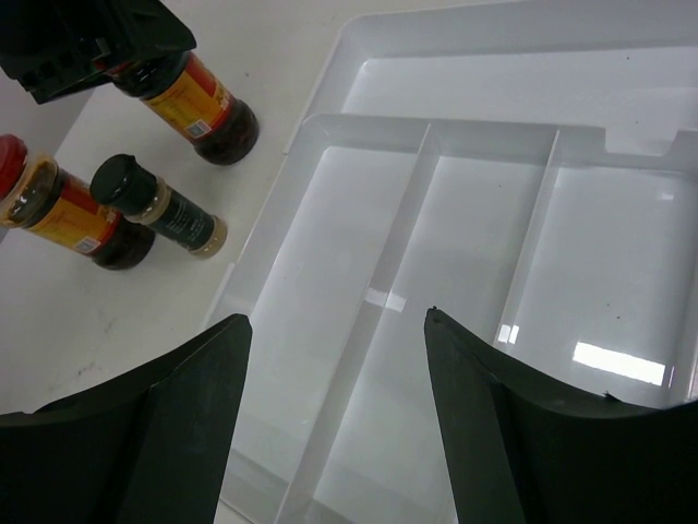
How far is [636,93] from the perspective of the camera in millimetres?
268

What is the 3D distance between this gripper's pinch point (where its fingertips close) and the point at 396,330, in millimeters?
132

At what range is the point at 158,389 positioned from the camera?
0.083 metres

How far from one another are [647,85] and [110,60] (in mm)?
335

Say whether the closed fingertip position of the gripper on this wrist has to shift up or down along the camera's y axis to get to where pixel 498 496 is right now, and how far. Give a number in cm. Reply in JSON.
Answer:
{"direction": "down", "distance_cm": 2.3}

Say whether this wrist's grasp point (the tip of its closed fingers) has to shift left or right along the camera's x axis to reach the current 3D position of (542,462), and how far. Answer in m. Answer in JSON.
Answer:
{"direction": "right", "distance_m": 0.032}

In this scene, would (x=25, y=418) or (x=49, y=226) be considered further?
(x=49, y=226)

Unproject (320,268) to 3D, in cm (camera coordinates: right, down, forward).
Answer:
(-2.3, 0.2, 31.8)

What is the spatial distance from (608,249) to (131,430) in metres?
0.250

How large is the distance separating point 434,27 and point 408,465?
1.020 feet

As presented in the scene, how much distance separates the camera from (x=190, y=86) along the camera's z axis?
0.337m

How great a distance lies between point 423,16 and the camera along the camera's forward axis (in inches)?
12.76

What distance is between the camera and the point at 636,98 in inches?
10.50

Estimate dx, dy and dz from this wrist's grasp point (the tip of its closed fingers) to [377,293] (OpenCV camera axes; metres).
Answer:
(0.022, -0.002, 0.125)

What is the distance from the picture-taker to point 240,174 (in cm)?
40.0

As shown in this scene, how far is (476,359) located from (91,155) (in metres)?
0.584

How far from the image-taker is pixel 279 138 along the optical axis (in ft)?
1.296

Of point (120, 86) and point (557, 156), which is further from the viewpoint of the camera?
point (120, 86)

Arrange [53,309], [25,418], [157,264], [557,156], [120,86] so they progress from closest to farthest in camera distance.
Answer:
[25,418] → [557,156] → [120,86] → [157,264] → [53,309]

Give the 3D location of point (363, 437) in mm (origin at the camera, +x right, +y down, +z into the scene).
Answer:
(8, 103, 258)

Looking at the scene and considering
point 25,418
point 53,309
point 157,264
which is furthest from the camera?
point 53,309

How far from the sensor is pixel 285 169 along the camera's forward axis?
32.4cm

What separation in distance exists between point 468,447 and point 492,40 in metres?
0.315

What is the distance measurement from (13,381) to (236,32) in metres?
0.447

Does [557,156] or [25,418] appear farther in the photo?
[557,156]

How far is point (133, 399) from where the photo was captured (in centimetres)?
7.6

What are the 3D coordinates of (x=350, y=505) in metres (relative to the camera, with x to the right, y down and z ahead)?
(0.000, 0.139, 0.246)
